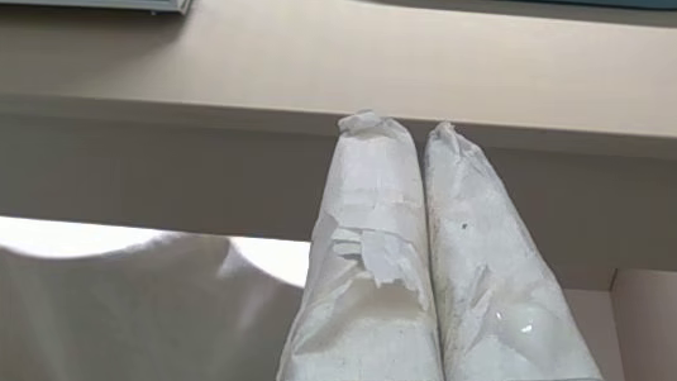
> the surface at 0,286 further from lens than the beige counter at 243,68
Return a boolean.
True
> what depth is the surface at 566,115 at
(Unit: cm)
About 42.7 cm.
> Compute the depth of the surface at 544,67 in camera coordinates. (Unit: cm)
About 46.1 cm.
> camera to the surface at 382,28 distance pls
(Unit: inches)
About 19.3 in.
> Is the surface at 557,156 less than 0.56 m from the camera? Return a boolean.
True
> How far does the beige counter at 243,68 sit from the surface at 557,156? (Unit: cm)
About 17.6 cm.
